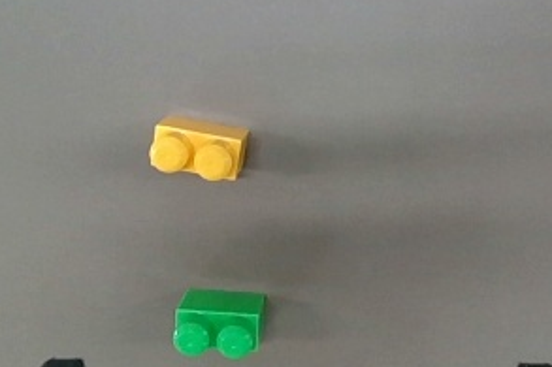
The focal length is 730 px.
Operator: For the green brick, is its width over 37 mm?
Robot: yes
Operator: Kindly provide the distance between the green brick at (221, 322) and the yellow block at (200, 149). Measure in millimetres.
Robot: 136
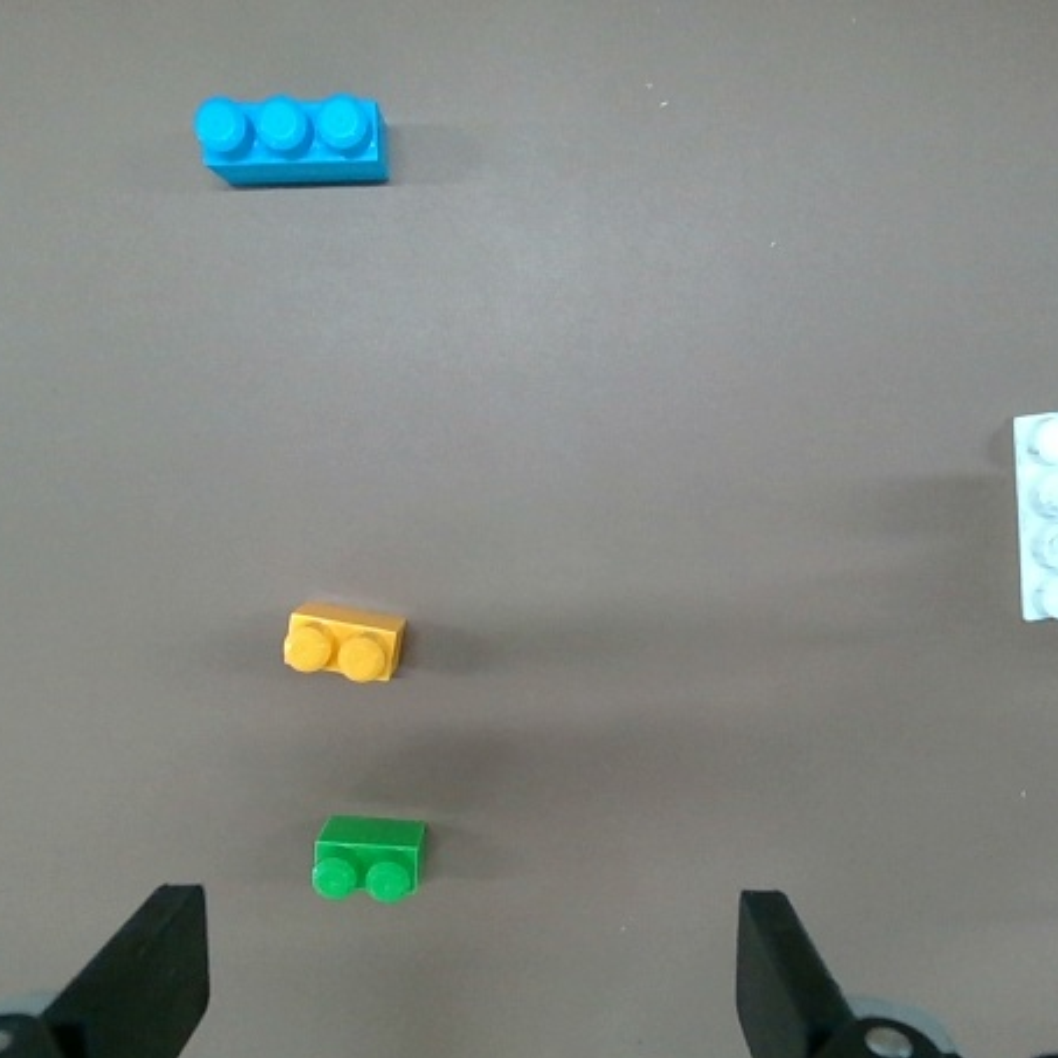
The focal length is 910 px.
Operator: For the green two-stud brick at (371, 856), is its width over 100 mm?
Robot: no
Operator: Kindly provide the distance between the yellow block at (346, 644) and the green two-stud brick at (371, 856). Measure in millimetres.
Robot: 135
